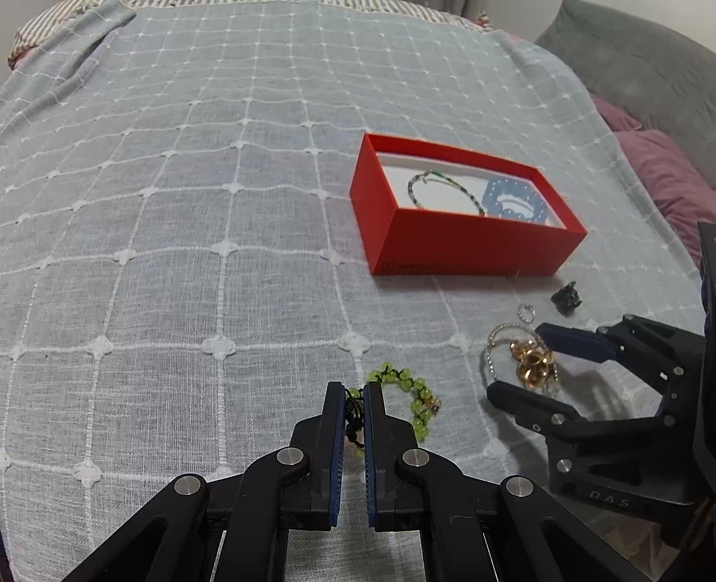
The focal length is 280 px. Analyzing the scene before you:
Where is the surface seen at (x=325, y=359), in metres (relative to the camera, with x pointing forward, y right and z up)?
(0.163, -0.016, -0.029)

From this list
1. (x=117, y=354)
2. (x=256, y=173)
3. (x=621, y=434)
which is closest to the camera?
(x=621, y=434)

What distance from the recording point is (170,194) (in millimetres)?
212

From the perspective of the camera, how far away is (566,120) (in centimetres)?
53.2

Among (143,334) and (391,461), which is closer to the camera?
(391,461)

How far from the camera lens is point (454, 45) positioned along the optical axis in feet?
2.000

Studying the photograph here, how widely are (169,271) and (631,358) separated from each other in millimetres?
283

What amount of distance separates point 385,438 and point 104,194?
27.8 centimetres

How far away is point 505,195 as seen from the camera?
24.0 cm

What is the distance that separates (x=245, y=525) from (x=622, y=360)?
8.26 inches

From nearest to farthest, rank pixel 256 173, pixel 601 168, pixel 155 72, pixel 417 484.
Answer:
pixel 417 484 → pixel 256 173 → pixel 155 72 → pixel 601 168

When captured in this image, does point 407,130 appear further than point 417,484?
Yes

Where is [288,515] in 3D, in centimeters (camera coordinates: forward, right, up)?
(6.2, -1.6, -4.9)

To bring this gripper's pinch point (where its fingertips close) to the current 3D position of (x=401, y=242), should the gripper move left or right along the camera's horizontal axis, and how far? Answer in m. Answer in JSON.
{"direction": "right", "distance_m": 0.026}

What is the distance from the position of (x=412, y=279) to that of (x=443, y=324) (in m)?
0.038

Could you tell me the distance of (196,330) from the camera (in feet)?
0.509

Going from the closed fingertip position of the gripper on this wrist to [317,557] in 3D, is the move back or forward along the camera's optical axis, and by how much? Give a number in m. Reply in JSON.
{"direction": "back", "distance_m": 0.026}

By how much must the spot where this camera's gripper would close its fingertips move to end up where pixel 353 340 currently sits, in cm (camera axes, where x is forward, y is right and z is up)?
(4.3, -0.2, 1.4)

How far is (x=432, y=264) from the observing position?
213mm

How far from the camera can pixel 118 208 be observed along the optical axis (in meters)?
0.193

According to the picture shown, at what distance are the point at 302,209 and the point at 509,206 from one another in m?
0.162

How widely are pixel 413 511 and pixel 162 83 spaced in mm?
618

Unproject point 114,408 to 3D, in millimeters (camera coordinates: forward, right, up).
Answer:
(118, -117, -51)

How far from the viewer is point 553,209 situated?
0.247m

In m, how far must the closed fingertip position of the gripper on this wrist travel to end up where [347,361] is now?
0.035

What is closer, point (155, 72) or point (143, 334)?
point (143, 334)

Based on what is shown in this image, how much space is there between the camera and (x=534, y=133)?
0.526 metres
